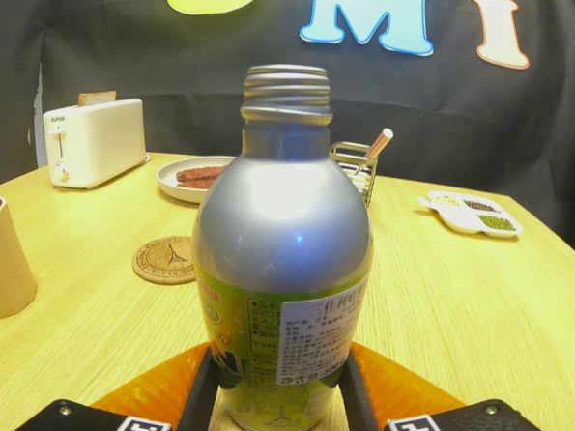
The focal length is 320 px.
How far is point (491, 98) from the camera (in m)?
0.58
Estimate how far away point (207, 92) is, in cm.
73.5
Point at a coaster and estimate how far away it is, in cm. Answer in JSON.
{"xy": [165, 256], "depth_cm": 31.5}
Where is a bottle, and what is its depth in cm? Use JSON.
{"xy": [281, 227], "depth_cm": 8.2}
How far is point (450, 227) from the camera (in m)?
0.41
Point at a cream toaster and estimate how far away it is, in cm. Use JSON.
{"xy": [92, 133], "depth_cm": 47.5}
